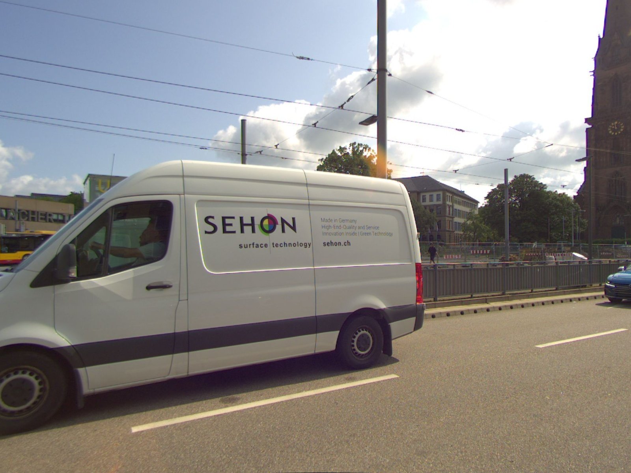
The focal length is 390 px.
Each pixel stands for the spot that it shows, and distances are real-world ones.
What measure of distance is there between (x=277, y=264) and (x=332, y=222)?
35.3 inches

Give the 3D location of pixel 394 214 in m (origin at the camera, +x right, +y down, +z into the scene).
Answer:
(1.16, -0.31, 5.65)

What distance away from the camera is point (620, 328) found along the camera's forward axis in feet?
24.6

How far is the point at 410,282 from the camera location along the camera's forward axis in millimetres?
5575

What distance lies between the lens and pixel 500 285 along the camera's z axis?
11518 millimetres

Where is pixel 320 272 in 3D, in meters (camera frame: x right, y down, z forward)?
(0.06, 0.44, 4.87)

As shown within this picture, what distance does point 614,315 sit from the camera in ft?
30.2

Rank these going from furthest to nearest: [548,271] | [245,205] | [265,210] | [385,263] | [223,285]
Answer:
[548,271]
[385,263]
[245,205]
[265,210]
[223,285]

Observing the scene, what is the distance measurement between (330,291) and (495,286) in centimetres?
838

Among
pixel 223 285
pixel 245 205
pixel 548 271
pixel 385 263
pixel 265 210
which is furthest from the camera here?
pixel 548 271

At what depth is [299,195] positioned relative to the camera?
4.93 m

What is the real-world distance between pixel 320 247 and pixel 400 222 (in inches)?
56.7

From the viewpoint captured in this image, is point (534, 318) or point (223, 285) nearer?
point (223, 285)

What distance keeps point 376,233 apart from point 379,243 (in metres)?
0.15

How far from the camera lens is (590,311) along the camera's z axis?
9.73 m

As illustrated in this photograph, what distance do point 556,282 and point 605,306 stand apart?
266 centimetres

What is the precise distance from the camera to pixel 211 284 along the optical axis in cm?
423

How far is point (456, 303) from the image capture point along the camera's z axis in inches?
239

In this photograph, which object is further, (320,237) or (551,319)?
(551,319)

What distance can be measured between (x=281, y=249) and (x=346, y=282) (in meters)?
0.94

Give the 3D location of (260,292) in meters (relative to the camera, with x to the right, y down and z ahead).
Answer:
(-0.64, 0.61, 4.47)

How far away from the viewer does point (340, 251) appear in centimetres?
507

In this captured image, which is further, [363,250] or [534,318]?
[534,318]
